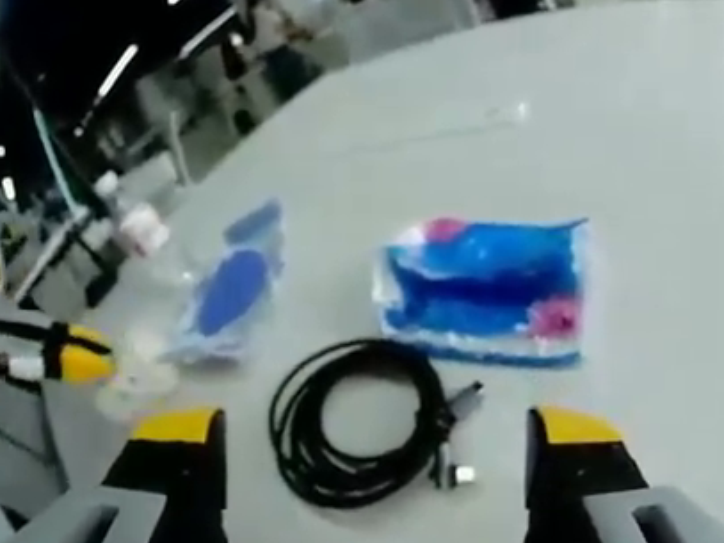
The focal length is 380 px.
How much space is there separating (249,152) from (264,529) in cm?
78.0

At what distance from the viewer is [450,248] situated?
0.265m

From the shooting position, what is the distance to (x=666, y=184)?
211 millimetres

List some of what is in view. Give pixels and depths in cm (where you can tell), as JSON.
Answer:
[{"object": "cable coil", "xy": [356, 422]}, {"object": "blue packet", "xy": [490, 289], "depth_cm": 21.7}]

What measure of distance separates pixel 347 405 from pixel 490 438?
9.2 cm

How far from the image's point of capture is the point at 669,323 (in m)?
0.154

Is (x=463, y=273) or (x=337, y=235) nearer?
(x=463, y=273)

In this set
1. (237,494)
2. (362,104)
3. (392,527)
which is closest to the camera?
(392,527)

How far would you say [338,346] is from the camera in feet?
0.785

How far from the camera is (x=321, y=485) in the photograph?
180 mm

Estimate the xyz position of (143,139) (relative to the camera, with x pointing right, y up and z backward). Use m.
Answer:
(-2.809, 1.623, -4.016)

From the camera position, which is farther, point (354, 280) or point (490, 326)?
point (354, 280)

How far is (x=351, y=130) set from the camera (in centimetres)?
58.3

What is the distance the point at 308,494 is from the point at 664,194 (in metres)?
0.305

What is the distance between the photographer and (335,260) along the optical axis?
343mm

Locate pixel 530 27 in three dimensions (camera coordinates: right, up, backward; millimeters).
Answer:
(359, 509, -616)

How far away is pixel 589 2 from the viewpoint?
1.862 m

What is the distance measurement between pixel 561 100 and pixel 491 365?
33.5 cm
